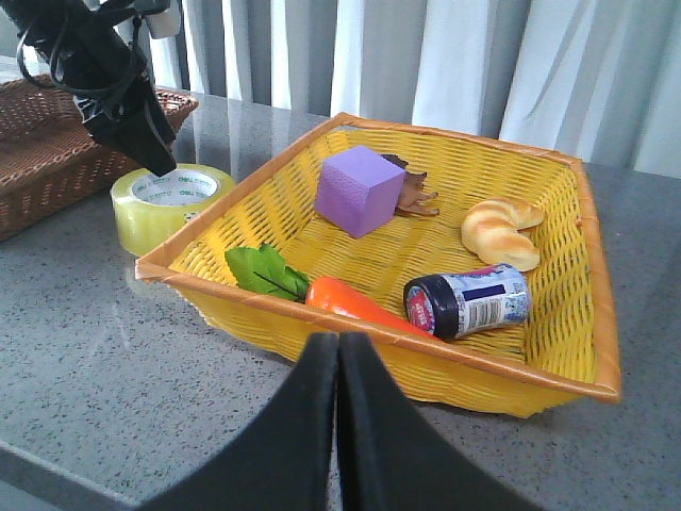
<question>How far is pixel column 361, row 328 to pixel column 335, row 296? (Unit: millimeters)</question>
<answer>66</answer>
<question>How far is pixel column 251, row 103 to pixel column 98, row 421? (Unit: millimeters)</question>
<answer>637</answer>
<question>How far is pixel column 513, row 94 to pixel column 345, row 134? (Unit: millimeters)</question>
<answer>270</answer>
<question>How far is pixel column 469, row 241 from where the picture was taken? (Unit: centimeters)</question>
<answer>49.3</answer>
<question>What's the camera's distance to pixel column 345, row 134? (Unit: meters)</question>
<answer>0.615</answer>
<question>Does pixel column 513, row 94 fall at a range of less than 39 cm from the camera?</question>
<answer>no</answer>
